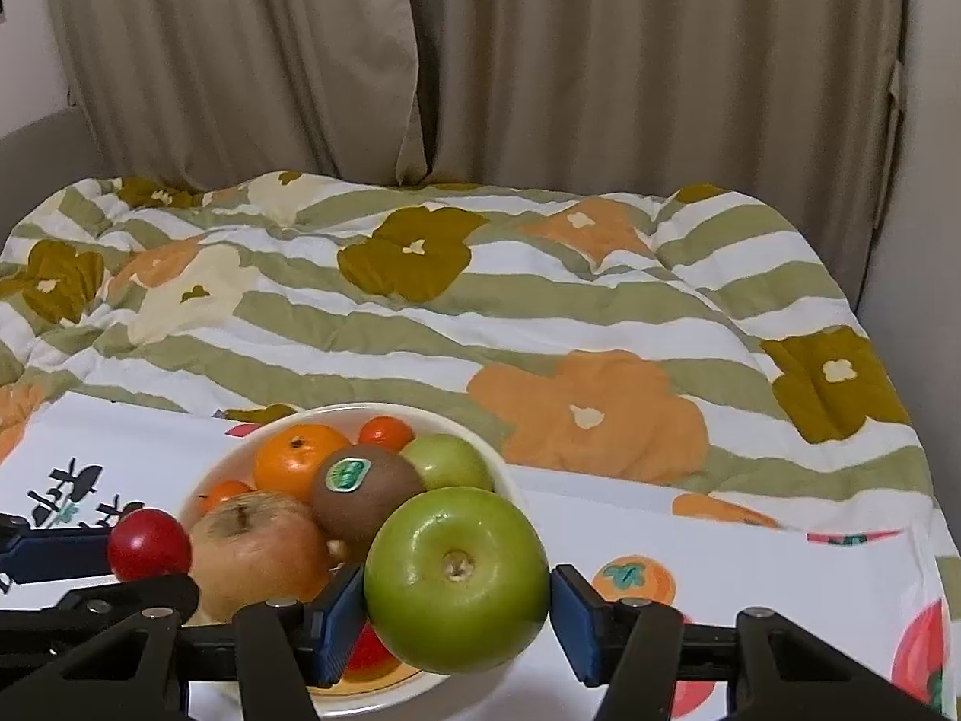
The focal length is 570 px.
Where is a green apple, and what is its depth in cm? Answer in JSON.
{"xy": [455, 566], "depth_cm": 13.0}
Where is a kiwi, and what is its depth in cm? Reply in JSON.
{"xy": [362, 483], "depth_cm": 24.8}
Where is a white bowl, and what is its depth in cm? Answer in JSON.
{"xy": [405, 683], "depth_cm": 22.8}
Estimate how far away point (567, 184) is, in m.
1.188
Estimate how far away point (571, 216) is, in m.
0.995
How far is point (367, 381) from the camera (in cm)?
72.0
